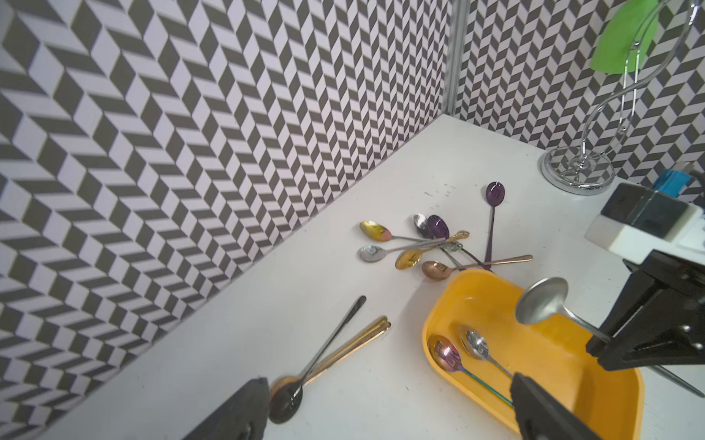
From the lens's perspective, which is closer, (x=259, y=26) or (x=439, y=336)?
(x=439, y=336)

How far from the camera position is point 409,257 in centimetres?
44.8

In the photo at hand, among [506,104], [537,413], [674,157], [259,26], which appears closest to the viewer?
[537,413]

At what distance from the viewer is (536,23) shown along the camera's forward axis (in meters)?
0.593

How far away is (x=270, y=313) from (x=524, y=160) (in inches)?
27.76

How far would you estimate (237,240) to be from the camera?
524 millimetres

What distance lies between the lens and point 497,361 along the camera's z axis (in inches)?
13.52

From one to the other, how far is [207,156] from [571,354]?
2.097 ft

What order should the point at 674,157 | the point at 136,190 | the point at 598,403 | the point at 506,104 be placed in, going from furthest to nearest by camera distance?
1. the point at 506,104
2. the point at 674,157
3. the point at 136,190
4. the point at 598,403

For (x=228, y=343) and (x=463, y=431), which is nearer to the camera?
(x=463, y=431)

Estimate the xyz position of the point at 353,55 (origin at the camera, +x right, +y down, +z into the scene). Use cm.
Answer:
(0.6, -32.6, 56.5)

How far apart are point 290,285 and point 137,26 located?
16.76 inches

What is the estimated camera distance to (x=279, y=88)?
0.496m

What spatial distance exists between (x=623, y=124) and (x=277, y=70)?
29.97 inches

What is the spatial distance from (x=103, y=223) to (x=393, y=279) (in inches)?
16.72

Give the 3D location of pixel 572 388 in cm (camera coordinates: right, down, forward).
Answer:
(29.8, 21.4, 30.9)

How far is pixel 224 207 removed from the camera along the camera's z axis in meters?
0.492

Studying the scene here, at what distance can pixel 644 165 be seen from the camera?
558 mm

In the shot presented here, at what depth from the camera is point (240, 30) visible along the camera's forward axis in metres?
0.429

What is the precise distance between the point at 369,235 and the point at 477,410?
0.303m

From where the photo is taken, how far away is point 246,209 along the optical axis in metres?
0.528

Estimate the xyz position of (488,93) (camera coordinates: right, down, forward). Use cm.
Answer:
(40.5, -34.8, 74.4)

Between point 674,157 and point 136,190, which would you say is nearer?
point 136,190
